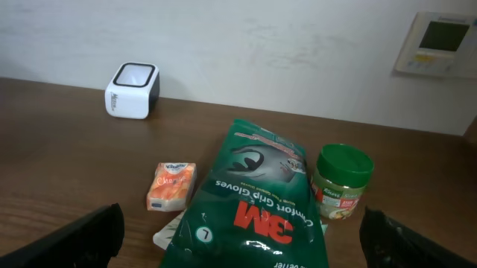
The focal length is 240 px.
1. How do I get my jaws over to the green packet @ [249, 226]? Need all three directions. (Unit: cm)
1.1 centimeters right, 9.7 centimeters down and 9.3 centimeters forward
2. Along the gripper's axis, how far is the orange packet @ [169, 193] ahead of the jaws, in cm?
17.4 centimeters
3. Is the tool tip left of the orange packet @ [169, 193]?
no
